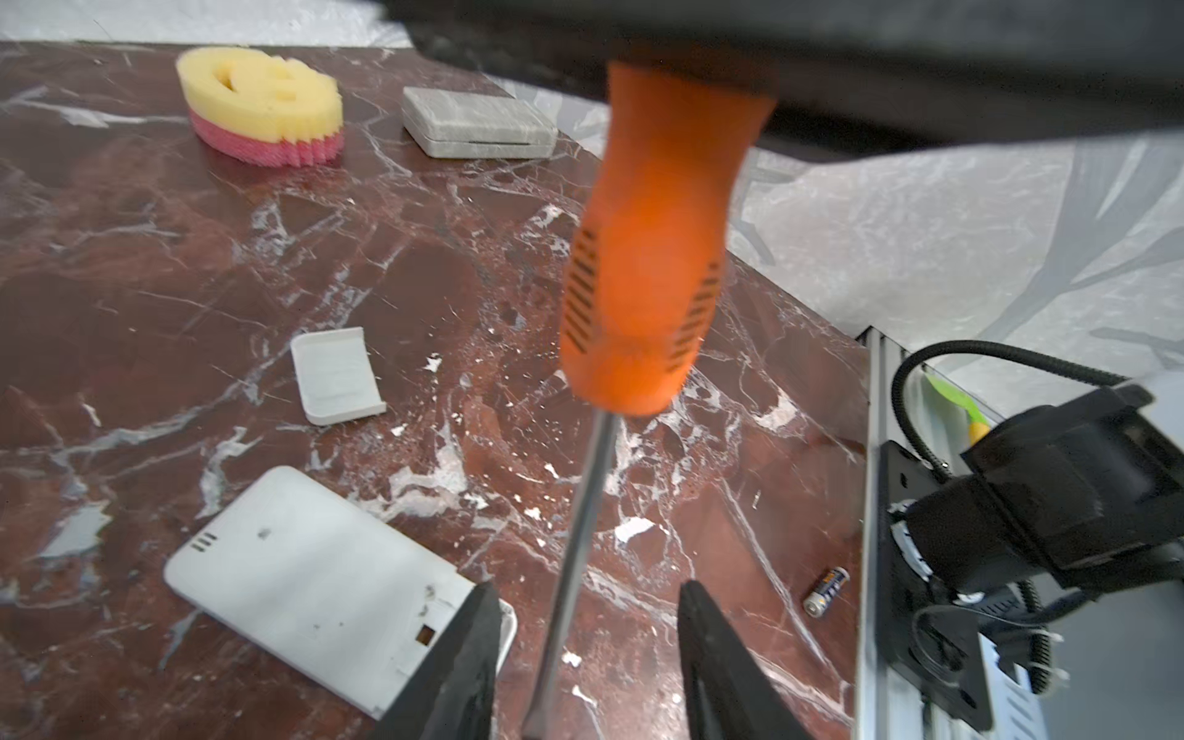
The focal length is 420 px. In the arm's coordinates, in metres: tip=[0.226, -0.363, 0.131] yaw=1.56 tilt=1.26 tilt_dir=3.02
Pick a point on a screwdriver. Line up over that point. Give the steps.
Screwdriver: at (645, 257)
Spot straight below the gripper: (586, 608)
Offset right in the picture ~ -0.017 m (measured in the arm's xy plane; from this camera angle, the point appears right of the landing spot)
Offset up in the picture ~ 0.019 m
Picture right, in the arm's axes = (cos(yaw), sin(yaw)) = (cos(1.56), sin(1.56)) = (0.011, 1.000)
Picture up, in the arm's axes = (-sin(yaw), cos(yaw)) = (-1.000, 0.011)
Move = offset right * picture right + offset up * picture up = -0.017 * (0.011, 1.000) + 0.019 * (-1.000, 0.011) = (-0.019, -0.017) m
Goal = tip + move = (0.226, -0.363) + (-0.019, -0.017) = (0.207, -0.380) m
Length of the move = sqrt((-0.019)**2 + (-0.017)**2) = 0.025 m
Lined up before the move (within 0.02 m)? 0.025 >= 0.02, so no
